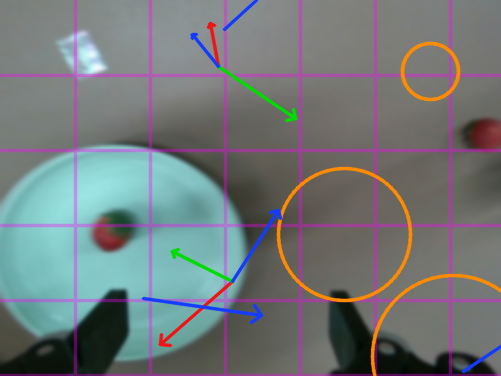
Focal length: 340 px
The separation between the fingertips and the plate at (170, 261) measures 159 millimeters.
